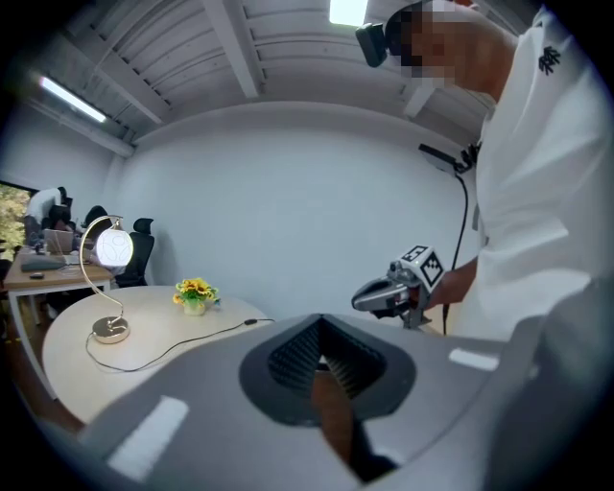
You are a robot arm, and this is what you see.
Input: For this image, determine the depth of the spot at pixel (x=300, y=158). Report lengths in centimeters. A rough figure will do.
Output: About 115 cm
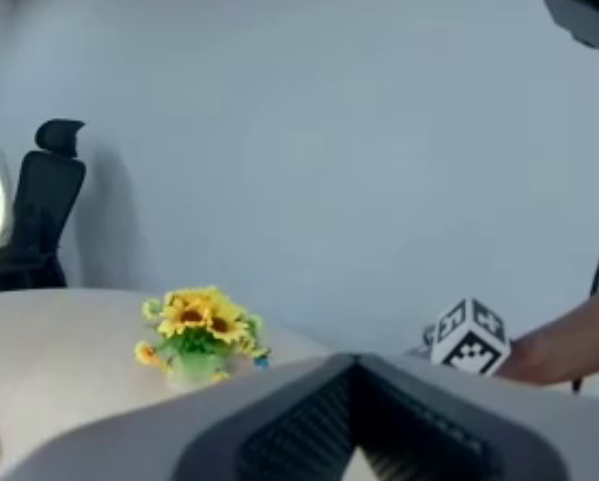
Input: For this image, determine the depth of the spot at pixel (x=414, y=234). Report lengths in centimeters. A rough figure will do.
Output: About 94 cm
